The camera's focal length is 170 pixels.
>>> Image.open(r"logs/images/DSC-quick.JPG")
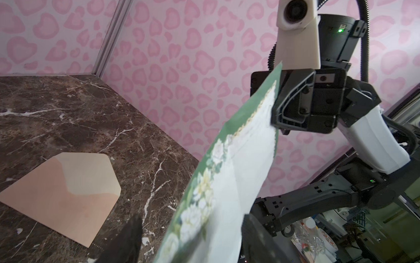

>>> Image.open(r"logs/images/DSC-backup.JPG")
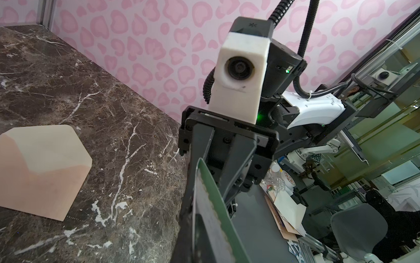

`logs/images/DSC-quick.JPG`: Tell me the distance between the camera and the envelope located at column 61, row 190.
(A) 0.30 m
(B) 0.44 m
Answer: A
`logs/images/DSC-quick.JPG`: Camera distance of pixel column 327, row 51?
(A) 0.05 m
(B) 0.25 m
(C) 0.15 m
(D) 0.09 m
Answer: B
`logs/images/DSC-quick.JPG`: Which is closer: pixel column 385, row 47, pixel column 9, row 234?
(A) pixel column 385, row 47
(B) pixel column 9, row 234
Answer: B
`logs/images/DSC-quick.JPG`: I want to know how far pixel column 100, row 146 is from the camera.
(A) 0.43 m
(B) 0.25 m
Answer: A
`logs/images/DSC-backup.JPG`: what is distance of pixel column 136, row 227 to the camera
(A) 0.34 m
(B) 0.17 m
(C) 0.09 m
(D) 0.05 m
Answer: A
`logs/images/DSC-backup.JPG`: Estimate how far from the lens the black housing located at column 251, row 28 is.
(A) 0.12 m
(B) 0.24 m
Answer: A
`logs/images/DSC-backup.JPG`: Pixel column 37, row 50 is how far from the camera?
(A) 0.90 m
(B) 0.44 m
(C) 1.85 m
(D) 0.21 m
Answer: B
